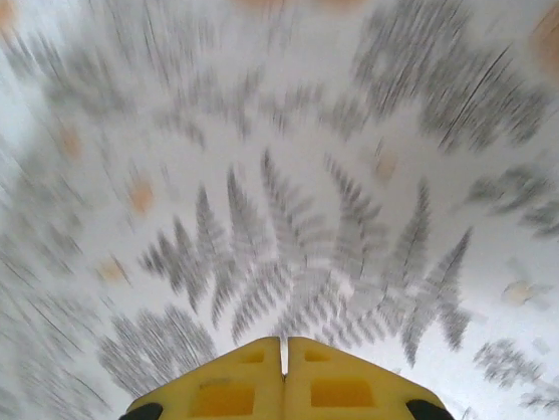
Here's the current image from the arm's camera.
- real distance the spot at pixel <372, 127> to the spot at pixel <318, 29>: 5.4 centimetres
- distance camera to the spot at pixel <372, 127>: 17.5 centimetres
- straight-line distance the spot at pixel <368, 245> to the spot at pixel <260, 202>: 5.4 centimetres
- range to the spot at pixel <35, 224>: 22.8 centimetres
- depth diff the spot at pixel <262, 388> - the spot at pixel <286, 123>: -11.8 centimetres
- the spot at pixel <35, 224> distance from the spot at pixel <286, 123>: 16.0 centimetres
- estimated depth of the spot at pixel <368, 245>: 17.3 centimetres
